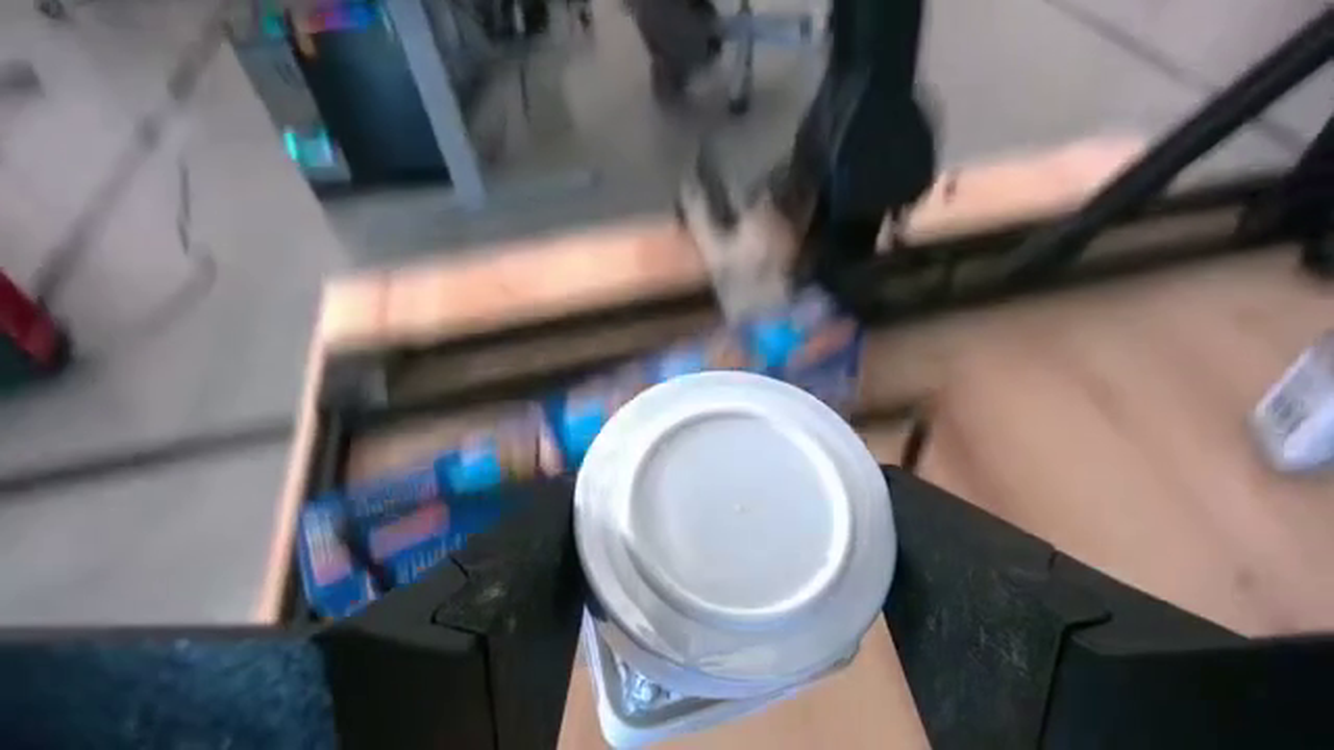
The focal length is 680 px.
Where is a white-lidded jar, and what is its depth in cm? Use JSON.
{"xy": [734, 517], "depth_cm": 8.8}
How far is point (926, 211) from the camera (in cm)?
58.3
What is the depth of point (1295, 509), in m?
0.376
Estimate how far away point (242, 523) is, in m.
1.411
